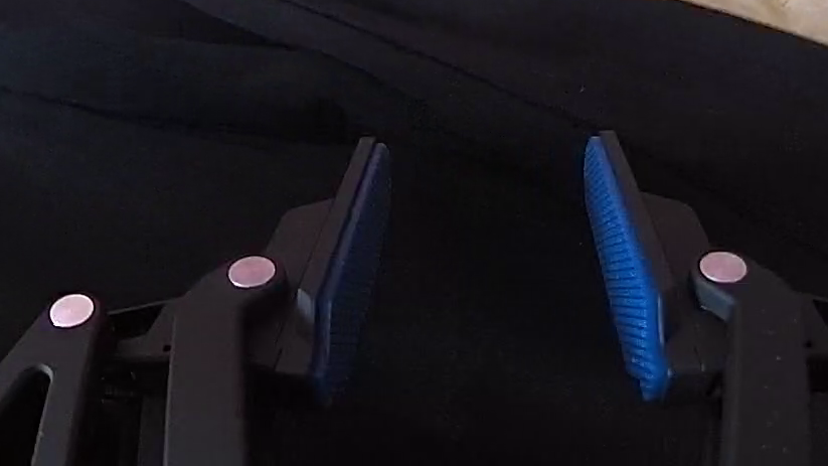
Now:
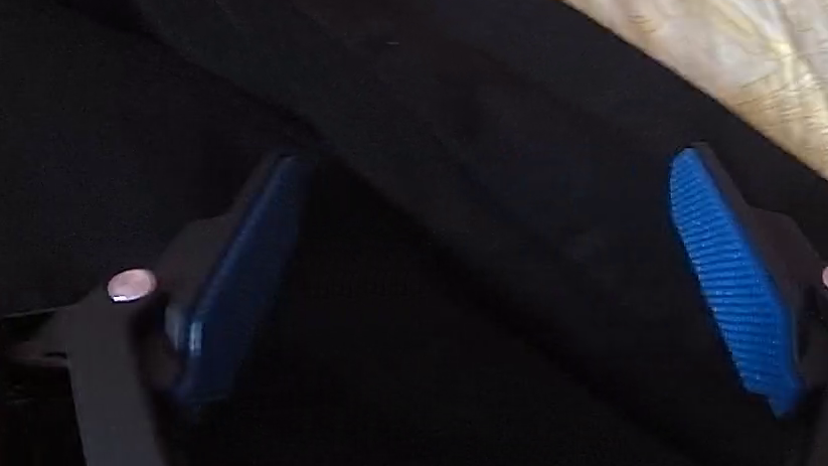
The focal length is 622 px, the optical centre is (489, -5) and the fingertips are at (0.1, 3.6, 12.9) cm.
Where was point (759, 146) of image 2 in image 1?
out of view
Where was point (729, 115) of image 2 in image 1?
out of view
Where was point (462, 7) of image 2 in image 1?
[620, 40]
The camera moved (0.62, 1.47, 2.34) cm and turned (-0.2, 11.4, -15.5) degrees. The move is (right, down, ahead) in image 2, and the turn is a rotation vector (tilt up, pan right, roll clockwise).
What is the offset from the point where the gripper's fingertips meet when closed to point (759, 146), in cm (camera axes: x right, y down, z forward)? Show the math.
Same point in image 1: out of view, so can't triangulate
Depth by eye: about 17.8 cm
Right of the camera: about 8.5 cm
Down from the camera: about 4.7 cm
From the fingertips = (right, down, depth) - fingertips = (8.5, 4.7, 17.8) - (0.1, 3.6, 12.9) = (8.4, 1.1, 4.9) cm
Between the fingers? no
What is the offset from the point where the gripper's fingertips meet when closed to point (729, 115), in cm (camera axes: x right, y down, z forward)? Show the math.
Same point in image 1: out of view, so can't triangulate
Depth by eye: about 18.2 cm
Right of the camera: about 7.5 cm
Down from the camera: about 3.8 cm
From the fingertips = (right, down, depth) - fingertips = (7.5, 3.8, 18.2) - (0.1, 3.6, 12.9) = (7.4, 0.2, 5.3) cm
Between the fingers? no
